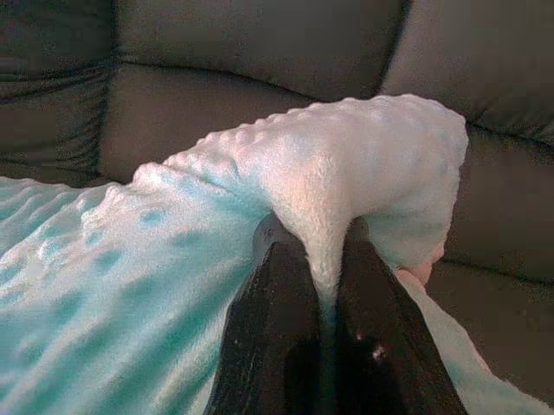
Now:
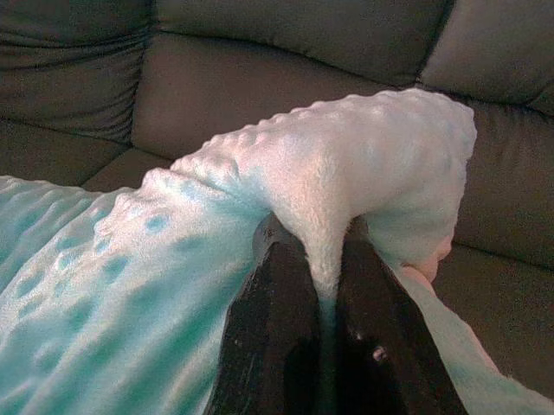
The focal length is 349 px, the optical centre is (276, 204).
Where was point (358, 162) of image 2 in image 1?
moved
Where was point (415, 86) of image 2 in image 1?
hidden
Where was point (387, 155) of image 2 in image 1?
moved
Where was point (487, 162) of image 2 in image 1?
hidden
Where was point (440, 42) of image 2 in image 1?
[391, 69]
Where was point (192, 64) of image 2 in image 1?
[158, 93]
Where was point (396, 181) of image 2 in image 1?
moved
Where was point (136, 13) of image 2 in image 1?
[100, 45]
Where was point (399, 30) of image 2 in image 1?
[354, 58]
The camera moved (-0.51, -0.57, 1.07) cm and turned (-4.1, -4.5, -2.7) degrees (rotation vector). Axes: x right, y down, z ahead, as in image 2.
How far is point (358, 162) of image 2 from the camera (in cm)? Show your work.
Match in image 1: it moved, so can't triangulate
Depth ~ 9.2 cm
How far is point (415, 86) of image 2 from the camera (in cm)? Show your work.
Match in image 1: hidden, so can't triangulate
Depth ~ 62.2 cm
